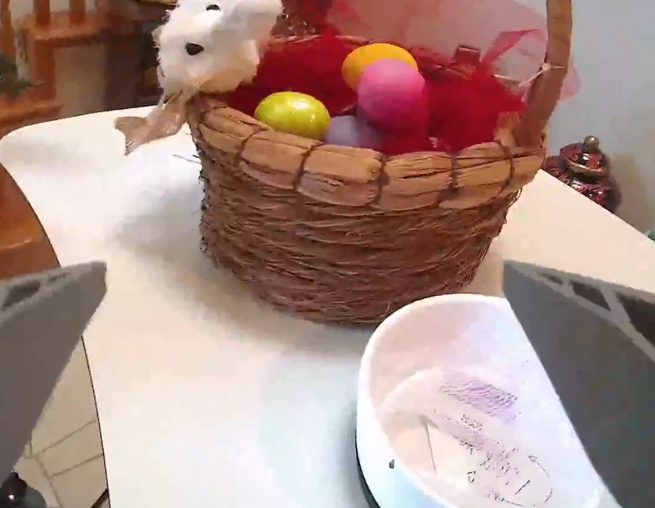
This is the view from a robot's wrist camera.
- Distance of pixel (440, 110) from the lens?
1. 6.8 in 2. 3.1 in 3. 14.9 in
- 3. 14.9 in
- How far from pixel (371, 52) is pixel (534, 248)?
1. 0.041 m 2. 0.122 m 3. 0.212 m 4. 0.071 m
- 3. 0.212 m
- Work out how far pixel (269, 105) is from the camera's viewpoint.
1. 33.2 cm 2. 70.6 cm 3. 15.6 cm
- 1. 33.2 cm
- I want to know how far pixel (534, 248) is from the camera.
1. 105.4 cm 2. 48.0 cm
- 2. 48.0 cm
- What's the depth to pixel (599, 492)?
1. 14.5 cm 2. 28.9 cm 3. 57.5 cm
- 2. 28.9 cm
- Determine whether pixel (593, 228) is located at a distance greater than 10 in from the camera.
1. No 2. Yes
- 2. Yes
